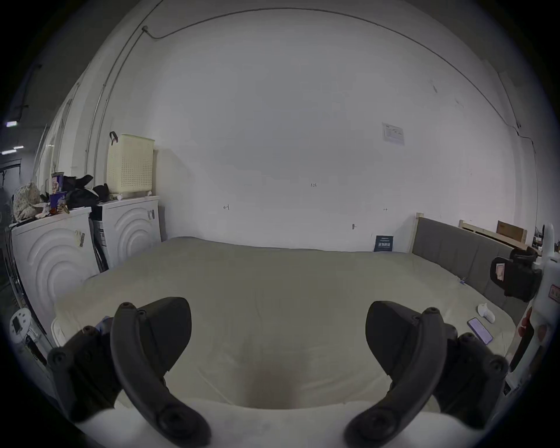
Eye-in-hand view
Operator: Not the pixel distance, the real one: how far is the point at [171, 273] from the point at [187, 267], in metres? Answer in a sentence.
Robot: The segment joining the point at [171, 273] and the point at [187, 267] has a length of 0.099 m.
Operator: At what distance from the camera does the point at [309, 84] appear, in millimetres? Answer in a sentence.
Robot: In this image, the depth of the point at [309, 84] is roughly 974 mm.
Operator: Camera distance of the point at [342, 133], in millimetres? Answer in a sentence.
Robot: From the viewpoint of this photo, the point at [342, 133] is 1045 mm away.
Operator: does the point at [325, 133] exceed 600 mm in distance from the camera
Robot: Yes
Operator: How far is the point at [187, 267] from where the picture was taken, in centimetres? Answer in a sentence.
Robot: Seen from the camera, the point at [187, 267] lies at a depth of 74.2 cm.
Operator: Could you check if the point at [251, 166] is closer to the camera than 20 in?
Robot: No
